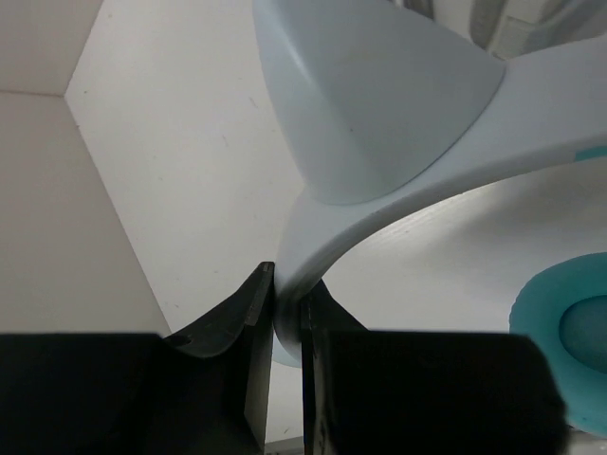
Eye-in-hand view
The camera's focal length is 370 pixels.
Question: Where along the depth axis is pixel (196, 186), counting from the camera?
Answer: around 51.1 cm

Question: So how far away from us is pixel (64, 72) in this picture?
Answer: around 64.2 cm

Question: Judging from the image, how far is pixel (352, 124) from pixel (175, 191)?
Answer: around 50.1 cm

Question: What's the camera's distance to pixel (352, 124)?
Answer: around 8.1 cm

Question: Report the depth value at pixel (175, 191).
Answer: around 54.0 cm

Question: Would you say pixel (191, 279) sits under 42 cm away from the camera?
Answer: no

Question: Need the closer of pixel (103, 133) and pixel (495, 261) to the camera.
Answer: pixel (495, 261)

